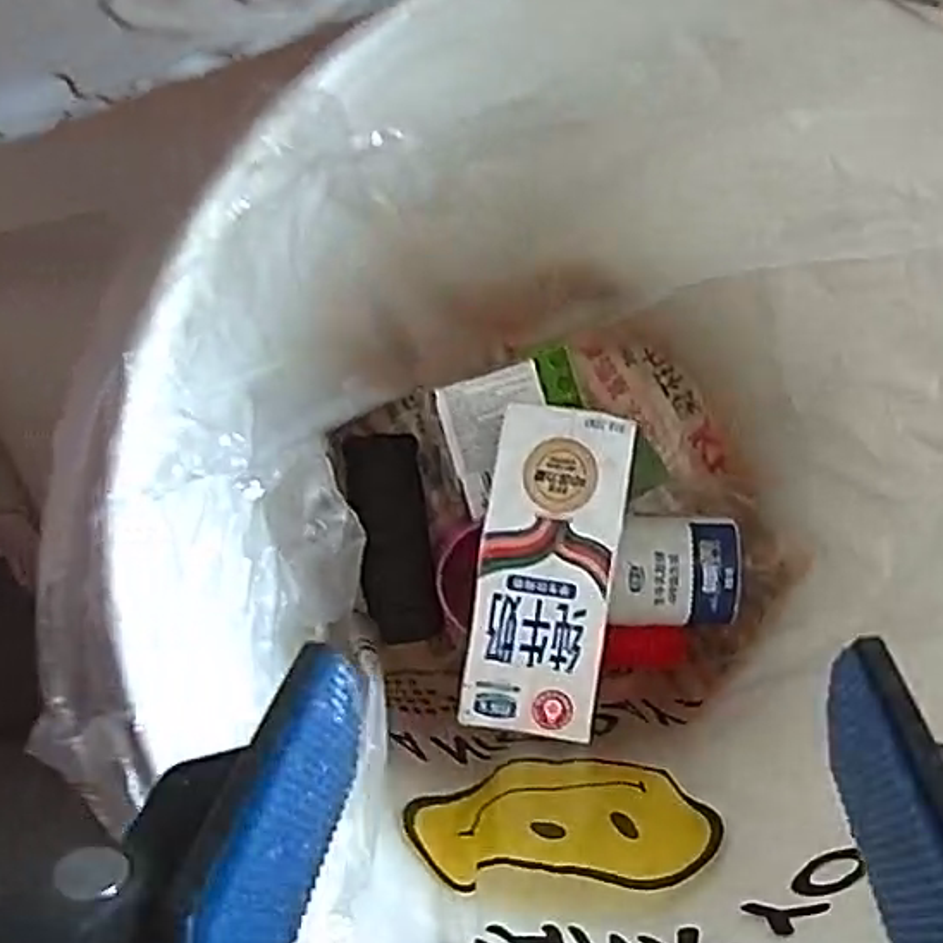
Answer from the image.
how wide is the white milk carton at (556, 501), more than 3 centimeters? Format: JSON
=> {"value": true}
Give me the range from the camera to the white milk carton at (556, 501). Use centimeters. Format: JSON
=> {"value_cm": 38.0}
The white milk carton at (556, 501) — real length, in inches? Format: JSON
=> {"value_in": 4.7}
